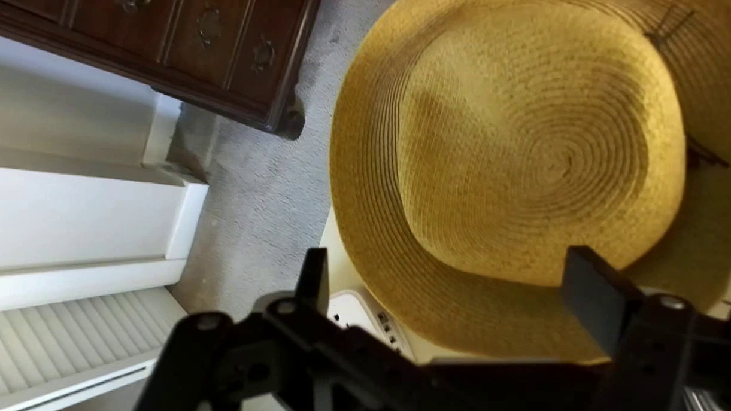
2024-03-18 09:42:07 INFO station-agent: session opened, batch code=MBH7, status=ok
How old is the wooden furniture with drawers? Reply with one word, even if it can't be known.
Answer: Unknown
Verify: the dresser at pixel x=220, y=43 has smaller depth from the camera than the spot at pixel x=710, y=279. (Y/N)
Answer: N.
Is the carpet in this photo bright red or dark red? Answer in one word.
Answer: Neither; it's grey.
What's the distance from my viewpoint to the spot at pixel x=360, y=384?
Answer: 8 cm.
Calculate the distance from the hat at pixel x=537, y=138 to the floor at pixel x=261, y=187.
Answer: 108 cm.
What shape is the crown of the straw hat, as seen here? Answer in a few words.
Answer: Roughly round
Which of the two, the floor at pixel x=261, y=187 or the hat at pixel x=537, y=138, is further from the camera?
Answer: The floor.
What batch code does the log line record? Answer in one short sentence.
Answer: The batch code is MBH7.
